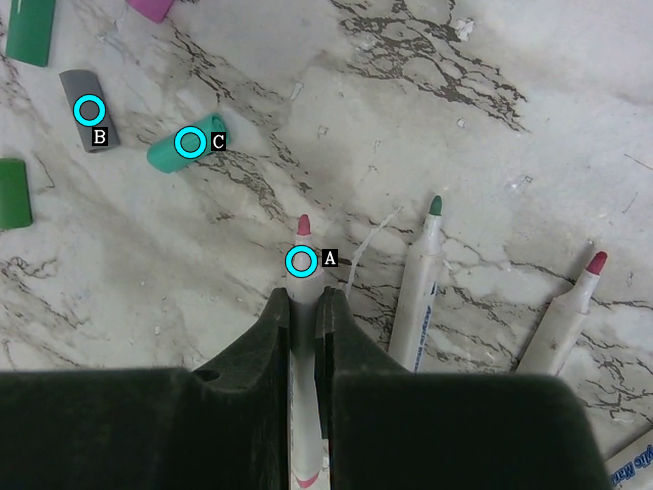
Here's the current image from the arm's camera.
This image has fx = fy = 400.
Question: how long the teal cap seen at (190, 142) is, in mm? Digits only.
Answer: 32

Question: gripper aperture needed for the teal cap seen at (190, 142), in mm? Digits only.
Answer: 12

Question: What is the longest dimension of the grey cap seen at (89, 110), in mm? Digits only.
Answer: 32

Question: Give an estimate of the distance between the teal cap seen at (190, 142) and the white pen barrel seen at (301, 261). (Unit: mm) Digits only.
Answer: 63

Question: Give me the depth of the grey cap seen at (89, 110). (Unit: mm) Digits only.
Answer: 156

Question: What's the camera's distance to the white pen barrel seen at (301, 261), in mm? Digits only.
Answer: 133

